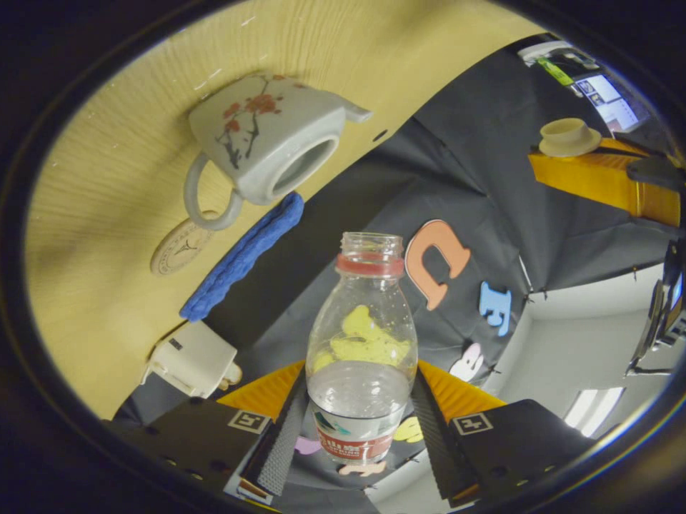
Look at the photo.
Pixel [374, 175] lies at roughly 829 mm from the camera.
A string stretched from pixel [410, 285] to pixel [504, 252] would measure 793 mm.
The actual distance between pixel [536, 323] and the bottle at [362, 350] is close to 3260 mm.
The bottle at [362, 350] lies at roughly 101 mm from the camera.
The z-distance from the camera to pixel [512, 240] is 1126 mm.
Of pixel [295, 401] and pixel [504, 252], the one farther from the camera is pixel [504, 252].
The distance from pixel [374, 175] to pixel [512, 240] is 991 mm.
